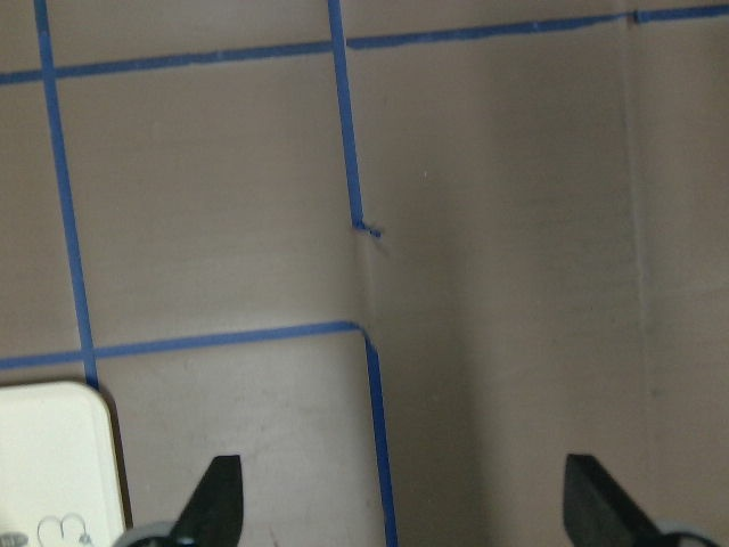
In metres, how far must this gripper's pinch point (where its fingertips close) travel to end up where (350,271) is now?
0.299

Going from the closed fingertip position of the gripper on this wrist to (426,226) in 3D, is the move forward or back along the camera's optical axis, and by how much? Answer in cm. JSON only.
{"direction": "forward", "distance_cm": 29.1}

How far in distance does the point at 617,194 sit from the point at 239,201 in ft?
1.062

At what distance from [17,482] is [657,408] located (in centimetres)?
56.4

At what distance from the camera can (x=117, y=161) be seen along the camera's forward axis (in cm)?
44.0

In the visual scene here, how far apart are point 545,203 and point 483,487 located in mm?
255

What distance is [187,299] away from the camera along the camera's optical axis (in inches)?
17.70

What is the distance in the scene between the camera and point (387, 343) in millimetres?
457

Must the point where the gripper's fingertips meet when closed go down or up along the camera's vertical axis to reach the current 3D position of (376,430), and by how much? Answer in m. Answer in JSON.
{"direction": "down", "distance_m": 0.078}

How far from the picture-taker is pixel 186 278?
0.448 m

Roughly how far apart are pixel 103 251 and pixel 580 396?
0.430m

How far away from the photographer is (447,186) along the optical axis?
45.0cm

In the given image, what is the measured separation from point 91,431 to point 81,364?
0.058m

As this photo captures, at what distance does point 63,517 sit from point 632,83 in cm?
61.8

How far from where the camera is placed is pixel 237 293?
0.450 m

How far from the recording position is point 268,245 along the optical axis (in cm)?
44.9

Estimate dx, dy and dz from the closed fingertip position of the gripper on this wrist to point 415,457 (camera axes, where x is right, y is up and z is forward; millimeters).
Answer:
(30, -102, 305)

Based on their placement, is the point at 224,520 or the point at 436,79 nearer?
the point at 224,520

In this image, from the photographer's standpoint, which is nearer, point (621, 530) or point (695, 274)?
point (621, 530)

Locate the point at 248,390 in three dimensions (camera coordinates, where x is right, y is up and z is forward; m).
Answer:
(-0.102, -0.099, 0.456)

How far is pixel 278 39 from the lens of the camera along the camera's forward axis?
43.9cm

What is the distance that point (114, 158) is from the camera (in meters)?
0.440

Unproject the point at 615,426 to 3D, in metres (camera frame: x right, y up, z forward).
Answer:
(0.220, -0.134, 0.469)

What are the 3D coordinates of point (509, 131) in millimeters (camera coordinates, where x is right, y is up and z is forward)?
(121, 122, 449)

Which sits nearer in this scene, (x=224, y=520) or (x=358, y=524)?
(x=224, y=520)
